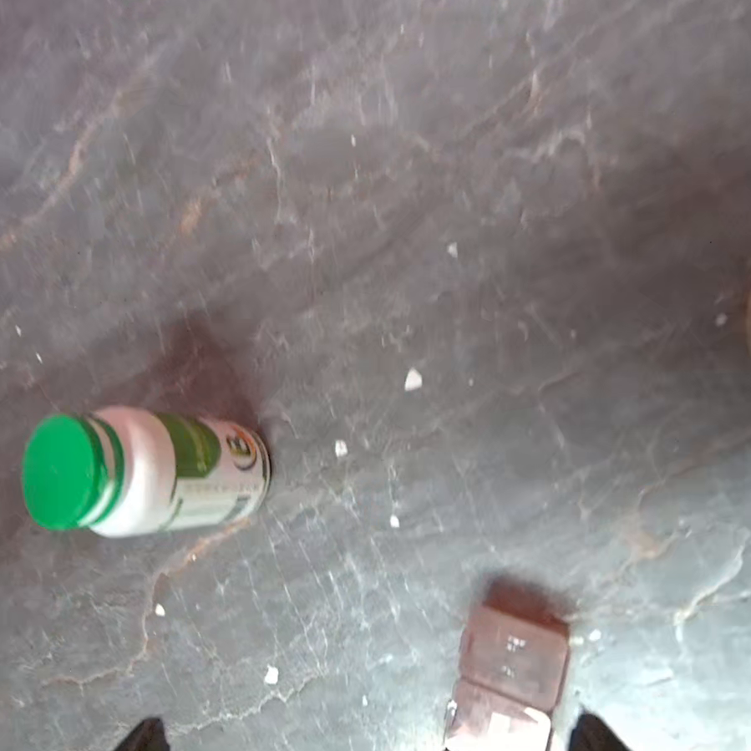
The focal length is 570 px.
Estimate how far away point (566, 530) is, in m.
0.24
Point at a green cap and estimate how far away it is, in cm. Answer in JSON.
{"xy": [67, 481], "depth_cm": 20.8}
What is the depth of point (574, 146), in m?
0.24
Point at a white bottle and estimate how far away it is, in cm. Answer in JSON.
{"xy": [129, 471], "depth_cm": 21.4}
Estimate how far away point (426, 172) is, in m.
0.27
